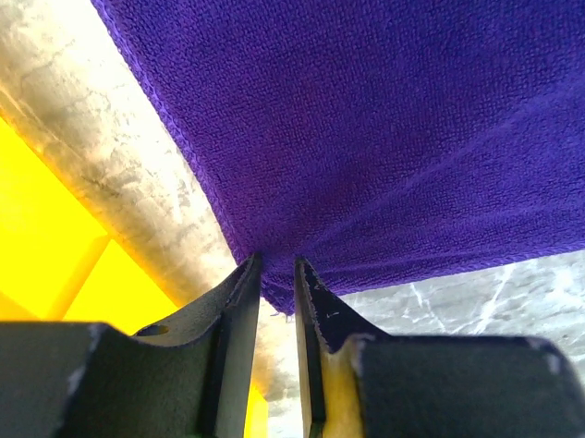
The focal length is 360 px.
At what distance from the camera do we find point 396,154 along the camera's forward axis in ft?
0.368

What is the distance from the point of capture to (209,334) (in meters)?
0.071

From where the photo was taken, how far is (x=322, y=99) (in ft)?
0.340

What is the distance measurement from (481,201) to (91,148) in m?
0.132

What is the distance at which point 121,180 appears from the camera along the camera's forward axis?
0.127 meters

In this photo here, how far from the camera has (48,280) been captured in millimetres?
101

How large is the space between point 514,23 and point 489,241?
0.073 metres

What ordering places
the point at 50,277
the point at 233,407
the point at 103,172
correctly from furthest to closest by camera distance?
1. the point at 103,172
2. the point at 50,277
3. the point at 233,407

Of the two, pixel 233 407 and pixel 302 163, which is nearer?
pixel 233 407

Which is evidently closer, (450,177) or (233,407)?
(233,407)

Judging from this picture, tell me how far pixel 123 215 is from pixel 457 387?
13.4 cm

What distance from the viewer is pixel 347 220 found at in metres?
0.128

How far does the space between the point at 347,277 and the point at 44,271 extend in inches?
4.03

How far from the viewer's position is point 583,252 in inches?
5.56

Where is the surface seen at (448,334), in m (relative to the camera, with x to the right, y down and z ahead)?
(0.080, 0.059, 0.184)

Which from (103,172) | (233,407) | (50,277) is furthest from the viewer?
(103,172)

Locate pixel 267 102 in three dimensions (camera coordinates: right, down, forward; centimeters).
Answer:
(-0.7, -3.4, 10.5)

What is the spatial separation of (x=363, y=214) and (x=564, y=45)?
0.071 metres

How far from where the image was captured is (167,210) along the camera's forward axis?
135mm

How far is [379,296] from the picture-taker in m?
0.164

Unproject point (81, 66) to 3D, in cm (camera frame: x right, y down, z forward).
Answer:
(-5.9, -4.3, 10.1)
